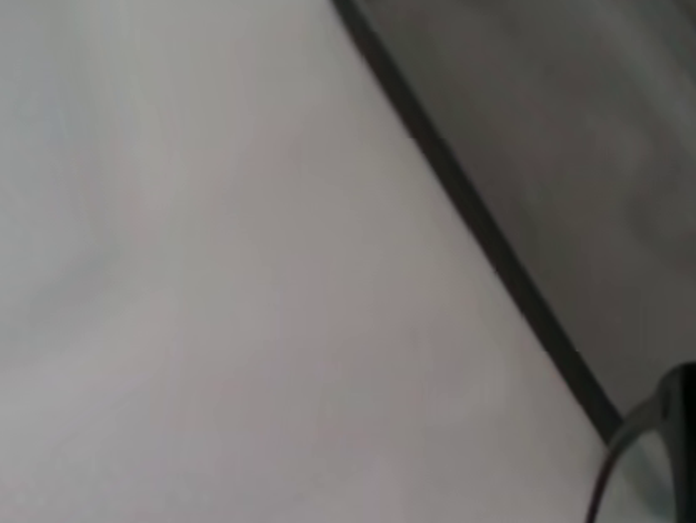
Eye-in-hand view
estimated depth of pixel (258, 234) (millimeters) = 241
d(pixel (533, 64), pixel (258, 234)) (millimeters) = 85
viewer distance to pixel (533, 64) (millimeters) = 261
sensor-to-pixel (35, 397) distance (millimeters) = 228
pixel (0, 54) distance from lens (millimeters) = 256
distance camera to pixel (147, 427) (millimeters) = 226
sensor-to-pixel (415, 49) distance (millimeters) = 261
